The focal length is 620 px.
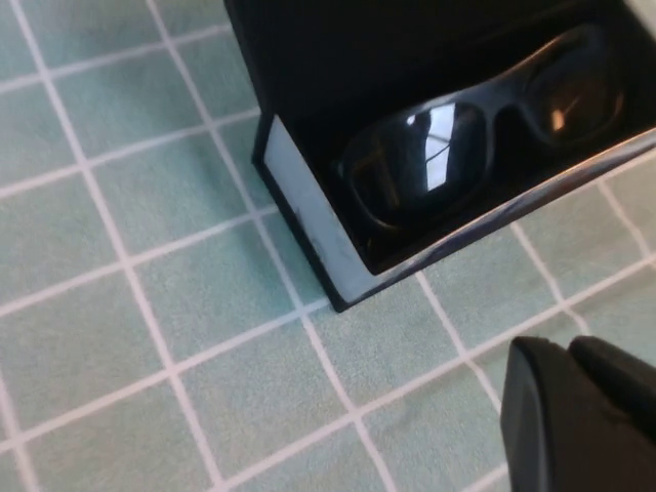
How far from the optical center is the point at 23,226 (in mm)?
211

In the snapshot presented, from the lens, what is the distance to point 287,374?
0.211 metres

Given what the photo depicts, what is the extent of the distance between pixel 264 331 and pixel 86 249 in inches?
2.63

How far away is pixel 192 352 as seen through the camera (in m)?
0.207

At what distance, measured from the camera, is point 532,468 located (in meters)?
0.067

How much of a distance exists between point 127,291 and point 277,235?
5.6 centimetres

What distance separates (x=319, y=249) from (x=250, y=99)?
0.072m

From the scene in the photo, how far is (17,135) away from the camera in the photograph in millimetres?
223

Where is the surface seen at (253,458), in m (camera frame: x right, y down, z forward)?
(-0.023, 0.065, 0.199)

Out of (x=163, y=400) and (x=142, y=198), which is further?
(x=142, y=198)

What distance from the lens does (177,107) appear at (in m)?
0.239

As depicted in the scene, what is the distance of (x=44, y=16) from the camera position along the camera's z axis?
242 millimetres

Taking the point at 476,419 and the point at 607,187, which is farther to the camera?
the point at 607,187

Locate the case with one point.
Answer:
[309, 219]

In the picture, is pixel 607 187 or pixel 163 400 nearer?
pixel 163 400

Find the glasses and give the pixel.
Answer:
[482,144]

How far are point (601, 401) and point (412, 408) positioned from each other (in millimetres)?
132

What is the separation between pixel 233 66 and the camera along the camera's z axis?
251 mm

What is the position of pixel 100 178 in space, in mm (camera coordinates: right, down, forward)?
(-80, -27, 223)
